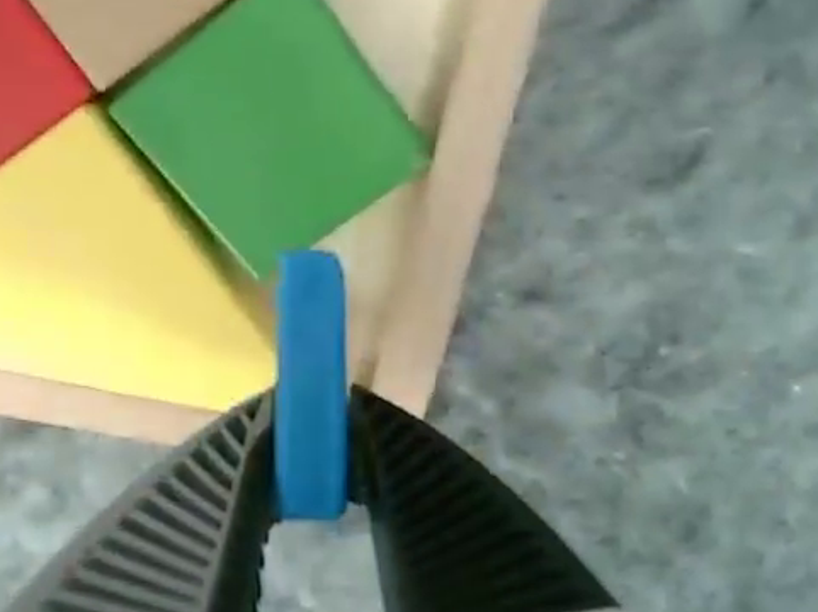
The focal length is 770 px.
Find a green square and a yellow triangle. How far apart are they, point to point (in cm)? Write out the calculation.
Green square: at (266, 119), depth ≈ 12.0 cm
Yellow triangle: at (62, 272), depth ≈ 13.2 cm
Gap in the image plane ≈ 4.3 cm
Depth gap = 13.2 - 12.0 = 1.2 cm
Distance = sqrt(gap in the image plane^2 + depth gap^2) = sqrt(4.3^2 + 1.2^2) = 4.5 cm
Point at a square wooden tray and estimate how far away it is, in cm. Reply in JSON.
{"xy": [451, 46], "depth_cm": 11.9}
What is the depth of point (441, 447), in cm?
10.9
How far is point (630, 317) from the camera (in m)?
0.142
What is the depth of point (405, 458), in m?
0.107
